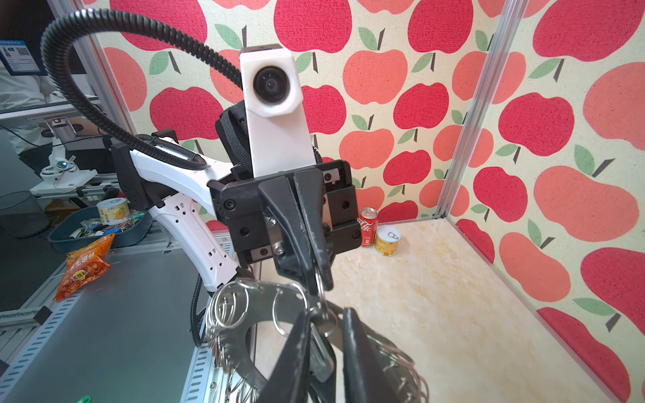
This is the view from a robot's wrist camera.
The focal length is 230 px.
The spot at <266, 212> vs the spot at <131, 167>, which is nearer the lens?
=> The spot at <266, 212> is in front.
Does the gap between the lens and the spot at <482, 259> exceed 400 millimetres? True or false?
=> true
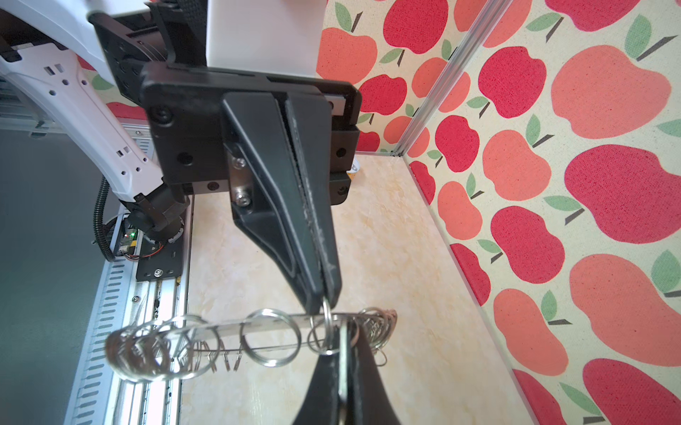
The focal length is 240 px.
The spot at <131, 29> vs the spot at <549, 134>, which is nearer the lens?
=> The spot at <131, 29> is in front.
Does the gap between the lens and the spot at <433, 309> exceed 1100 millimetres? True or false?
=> false
